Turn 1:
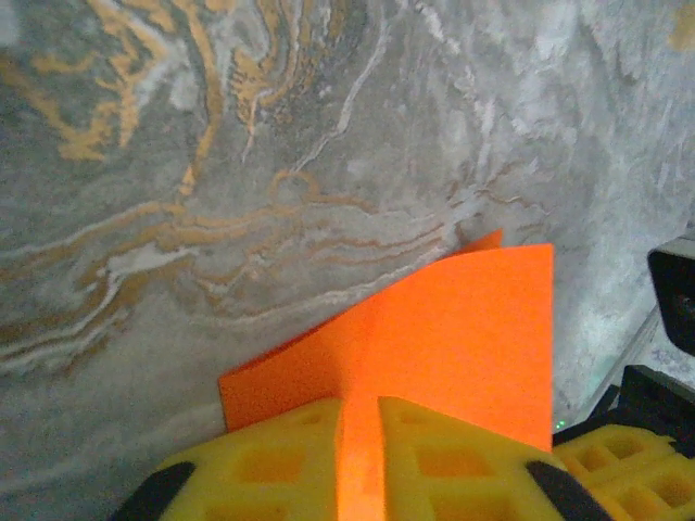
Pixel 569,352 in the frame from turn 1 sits 256 millimetres from the camera.
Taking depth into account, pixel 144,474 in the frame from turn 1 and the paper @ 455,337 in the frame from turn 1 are 87 millimetres apart.
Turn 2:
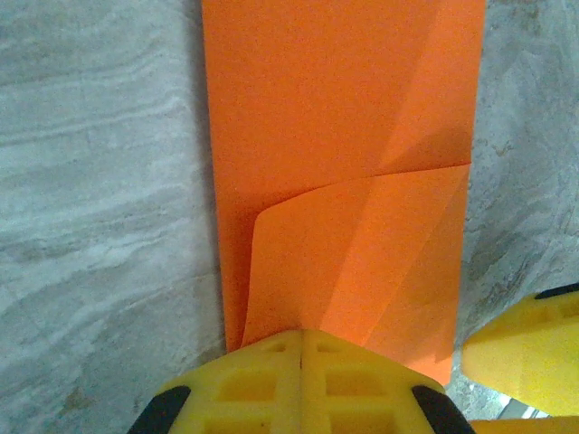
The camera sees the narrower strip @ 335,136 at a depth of 86 millimetres.
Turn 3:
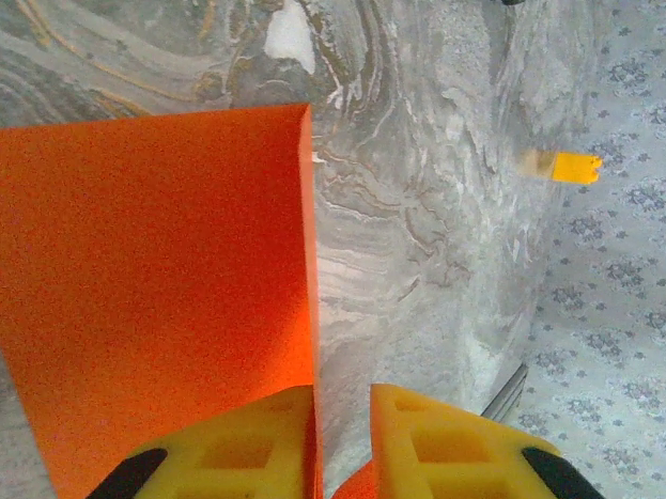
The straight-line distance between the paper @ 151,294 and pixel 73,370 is 23 millimetres.
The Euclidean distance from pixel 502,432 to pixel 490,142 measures 249 millimetres.
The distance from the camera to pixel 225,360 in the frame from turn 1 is 70 millimetres.
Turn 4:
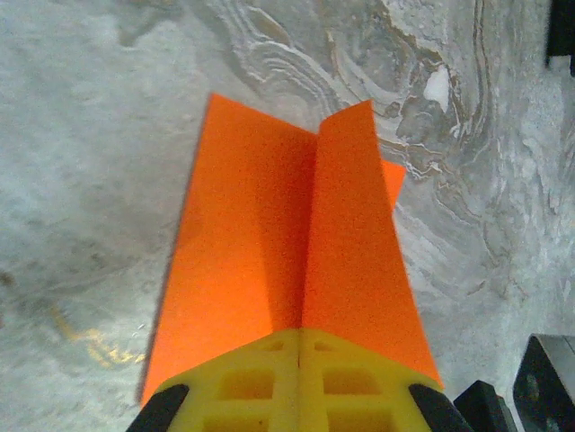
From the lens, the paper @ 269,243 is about 120 millimetres away.
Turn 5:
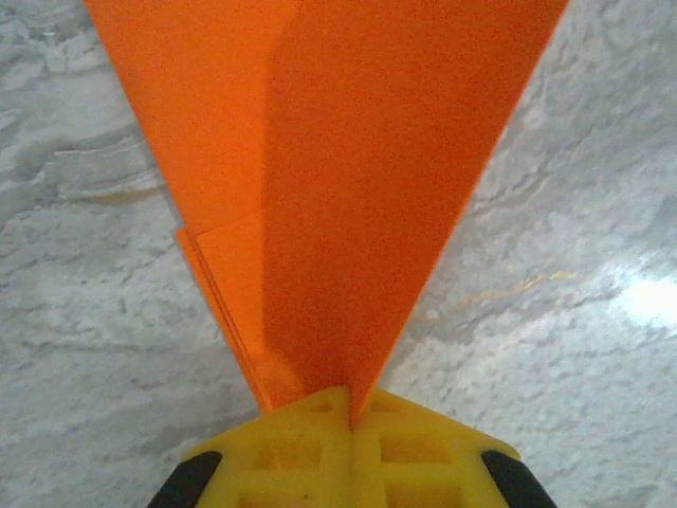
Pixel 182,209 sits 91 millimetres from the camera.
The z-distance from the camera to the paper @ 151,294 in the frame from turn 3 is 102 millimetres.
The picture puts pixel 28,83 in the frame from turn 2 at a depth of 52 millimetres.
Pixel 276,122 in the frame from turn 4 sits 115 millimetres from the camera.
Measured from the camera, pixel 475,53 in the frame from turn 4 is 174 millimetres away.
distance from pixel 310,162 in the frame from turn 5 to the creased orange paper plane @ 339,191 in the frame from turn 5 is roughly 9 millimetres
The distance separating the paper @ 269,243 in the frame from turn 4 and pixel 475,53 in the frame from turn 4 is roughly 145 millimetres.
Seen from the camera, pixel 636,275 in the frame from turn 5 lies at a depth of 95 millimetres.
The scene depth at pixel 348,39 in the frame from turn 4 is 125 millimetres.
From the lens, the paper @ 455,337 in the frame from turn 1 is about 126 millimetres away.
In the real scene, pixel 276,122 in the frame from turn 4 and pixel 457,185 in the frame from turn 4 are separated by 126 millimetres, point to point.
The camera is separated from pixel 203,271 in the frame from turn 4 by 109 millimetres.
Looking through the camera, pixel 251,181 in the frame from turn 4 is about 112 millimetres away.
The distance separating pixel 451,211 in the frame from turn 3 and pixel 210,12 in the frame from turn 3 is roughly 189 millimetres.
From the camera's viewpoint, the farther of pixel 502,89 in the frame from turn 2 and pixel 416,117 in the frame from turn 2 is pixel 502,89 in the frame from turn 2.
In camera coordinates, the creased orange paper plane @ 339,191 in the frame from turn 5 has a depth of 92 millimetres.
